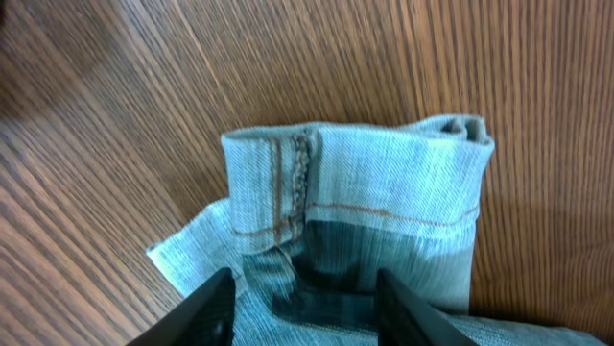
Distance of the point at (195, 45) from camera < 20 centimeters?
Yes.
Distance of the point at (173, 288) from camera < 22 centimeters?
Yes.
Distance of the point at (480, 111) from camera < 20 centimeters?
Yes.
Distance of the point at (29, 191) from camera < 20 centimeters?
Yes.
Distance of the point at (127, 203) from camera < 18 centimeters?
Yes.
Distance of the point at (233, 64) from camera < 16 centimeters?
Yes.
